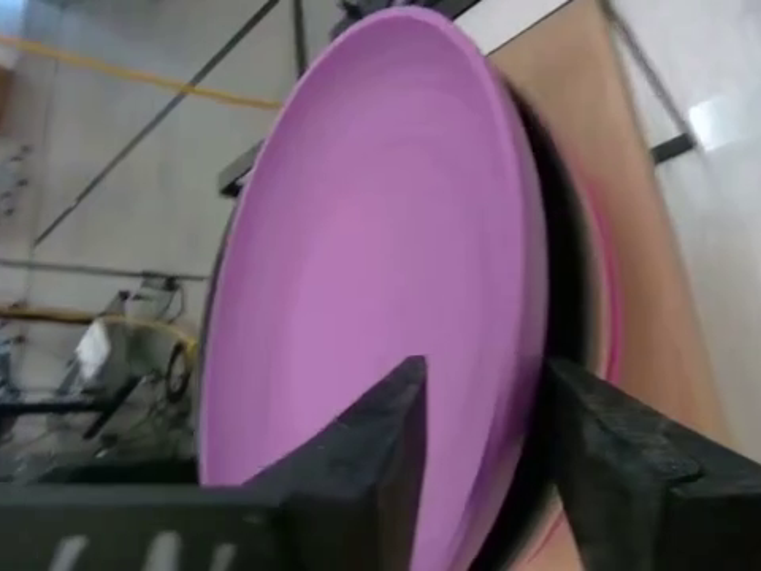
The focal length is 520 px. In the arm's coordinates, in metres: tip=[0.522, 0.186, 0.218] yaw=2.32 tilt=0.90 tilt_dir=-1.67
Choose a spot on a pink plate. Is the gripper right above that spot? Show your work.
Pink plate: pixel (386, 262)
Going straight down, the gripper lands at: (725, 412)
Offset right in the picture ≈ -0.059 m
Offset up in the picture ≈ 0.045 m
Picture right, in the arm's axes = (cos(yaw), sin(yaw)) = (cos(2.32), sin(2.32)) = (-0.681, 0.732)
Picture up, in the arm's axes = (-sin(yaw), cos(yaw)) = (-0.732, -0.681)
Move = offset right × picture right + offset up × picture up = -0.059 × (-0.681, 0.732) + 0.045 × (-0.732, -0.681) = (0.007, -0.074) m
Goal = tip + move = (0.522, 0.186) + (0.007, -0.074) = (0.529, 0.112) m
Length of the move = √(0.007² + (-0.074)²) = 0.074 m
Lined up (within 0.02 m)? 0.074 ≥ 0.02, so no
